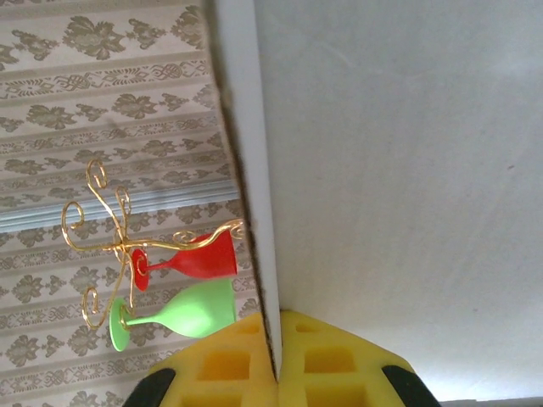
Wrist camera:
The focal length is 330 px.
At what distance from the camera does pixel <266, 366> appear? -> ~6.4 cm
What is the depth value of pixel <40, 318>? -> ~78.0 cm
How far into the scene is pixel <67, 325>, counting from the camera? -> ~77.7 cm
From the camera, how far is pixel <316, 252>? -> ~9.9 cm
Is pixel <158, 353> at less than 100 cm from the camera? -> yes
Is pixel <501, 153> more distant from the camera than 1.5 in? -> yes
